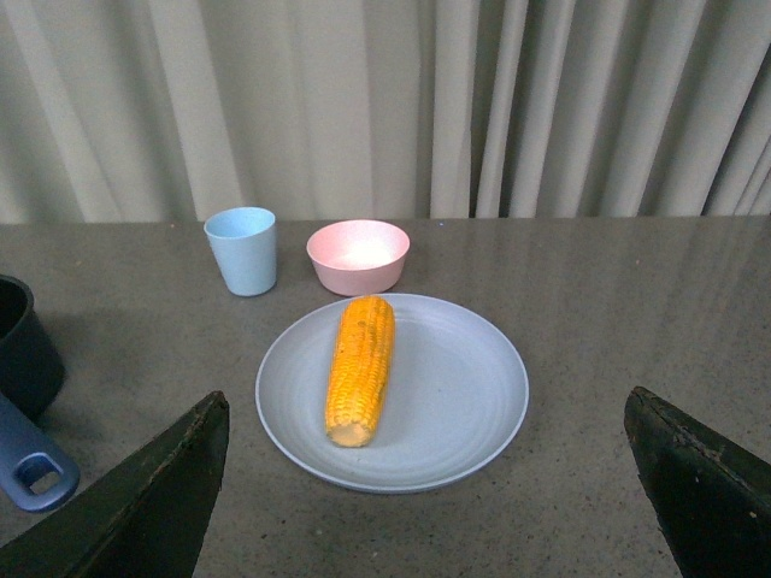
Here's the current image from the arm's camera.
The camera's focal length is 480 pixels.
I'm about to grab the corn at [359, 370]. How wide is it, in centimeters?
Around 4.7 centimeters
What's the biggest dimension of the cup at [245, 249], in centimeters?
Around 10.5 centimeters
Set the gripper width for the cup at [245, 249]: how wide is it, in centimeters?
Around 6.5 centimeters
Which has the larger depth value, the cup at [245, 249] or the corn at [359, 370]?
The cup
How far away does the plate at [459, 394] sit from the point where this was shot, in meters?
Around 0.413 meters
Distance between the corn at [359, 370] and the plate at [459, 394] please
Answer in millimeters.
Around 95 millimeters
